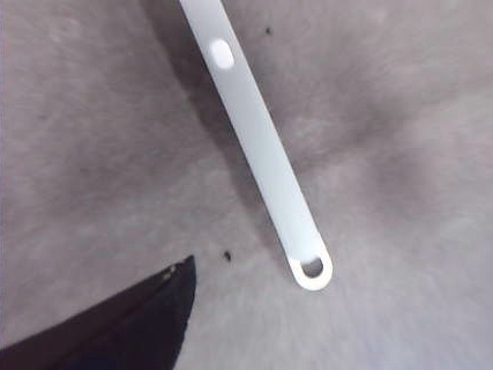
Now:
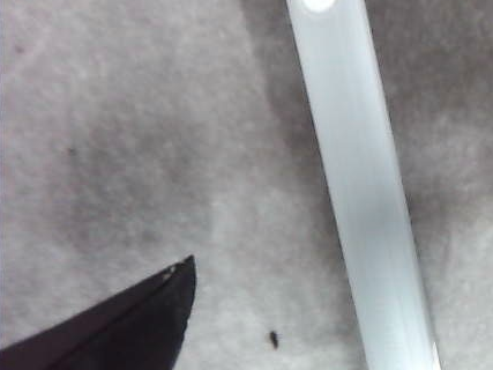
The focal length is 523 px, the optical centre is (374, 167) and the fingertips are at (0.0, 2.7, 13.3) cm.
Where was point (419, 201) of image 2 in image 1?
[297, 163]
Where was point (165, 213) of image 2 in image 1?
[148, 194]
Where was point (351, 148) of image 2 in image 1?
[256, 134]
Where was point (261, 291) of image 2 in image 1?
[215, 230]
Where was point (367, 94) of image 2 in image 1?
[258, 106]
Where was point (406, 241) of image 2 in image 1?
[293, 179]
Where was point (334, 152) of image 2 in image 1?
[248, 137]
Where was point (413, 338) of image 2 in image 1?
[307, 226]
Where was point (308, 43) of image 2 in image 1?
[223, 85]
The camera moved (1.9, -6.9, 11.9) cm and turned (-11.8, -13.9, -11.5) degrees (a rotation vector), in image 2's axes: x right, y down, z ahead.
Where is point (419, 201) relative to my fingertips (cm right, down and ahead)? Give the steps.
Same point in image 1: (297, 163)
Lens distortion: small
Corrected for the turn = (297, 163) rotated by (11.8, 13.9, 11.5) degrees = (437, 51)
Parallax in y = 51 − 201 = -150 px
Pixels from centre = 51 − 167 = -116 px
Depth = (focal length × move down − pixels from centre × move ahead) ÷ parallax = (523 × (-6.9) − (-116) × 11.9) ÷ (-150) = (-3608.7 − (-1380.4)) ÷ (-150) = -2228.3 ÷ (-150) = 14.9 cm
Right of the camera = (x − centre x) × depth ÷ focal length = (419 − 374) × 14.9 ÷ 523 = 1.3 cm
Down from the camera = (y − centre y) × depth ÷ focal length = (201 − 167) × 14.9 ÷ 523 = 1.0 cm
From the fingertips = (right, down, depth) − fingertips = (1.3, 1.0, 14.9) − (0.0, 2.7, 13.3) = (1.3, -1.7, 1.6) cm
Would the fingertips close on that exact spot? no
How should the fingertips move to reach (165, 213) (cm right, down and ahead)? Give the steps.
Same point in image 1: (148, 194)
Lens distortion: small
Corrected for the turn = (148, 194) rotated by (11.8, 13.9, 11.5) degrees = (293, 57)
Parallax in y = 57 − 213 = -156 px
Pixels from centre = 57 − 167 = -110 px
Depth = (focal length × move down − pixels from centre × move ahead) ÷ parallax = (523 × (-6.9) − (-110) × 11.9) ÷ (-156) = (-3608.7 − (-1309)) ÷ (-156) = -2299.7 ÷ (-156) = 14.7 cm
Right of the camera = (x − centre x) × depth ÷ focal length = (165 − 374) × 14.7 ÷ 523 = -5.9 cm
Down from the camera = (y − centre y) × depth ÷ focal length = (213 − 167) × 14.7 ÷ 523 = 1.3 cm
From the fingertips = (right, down, depth) − fingertips = (-5.9, 1.3, 14.7) − (0.0, 2.7, 13.3) = (-5.9, -1.4, 1.4) cm
Would the fingertips close on that exact spot? no
